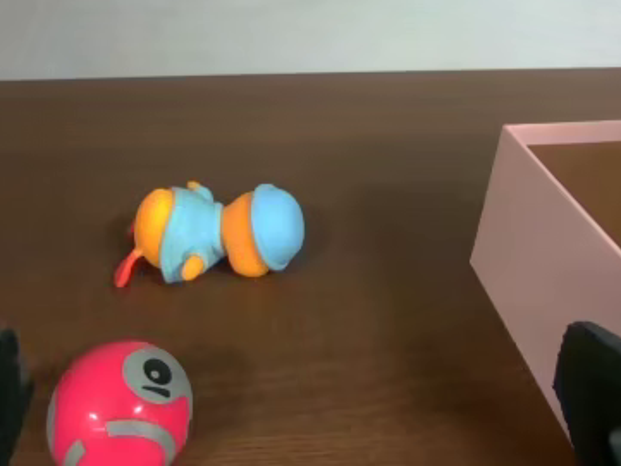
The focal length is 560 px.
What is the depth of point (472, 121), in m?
0.540
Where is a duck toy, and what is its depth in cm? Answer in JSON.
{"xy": [190, 231], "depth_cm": 33.4}
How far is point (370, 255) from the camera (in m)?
0.373
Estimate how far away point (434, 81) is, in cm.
62.0
